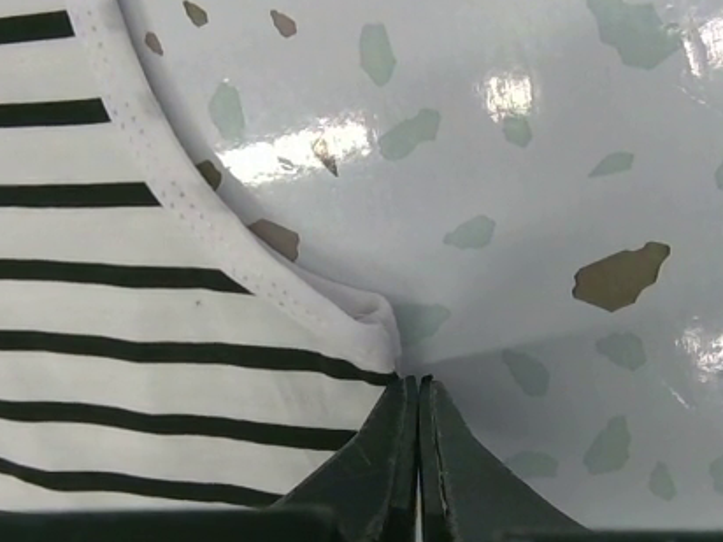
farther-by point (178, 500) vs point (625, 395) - 3.9 cm
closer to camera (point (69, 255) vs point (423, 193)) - point (423, 193)
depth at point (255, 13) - 14.4 cm
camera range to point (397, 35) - 13.6 cm
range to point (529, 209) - 13.5 cm
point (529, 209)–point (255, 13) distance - 6.8 cm
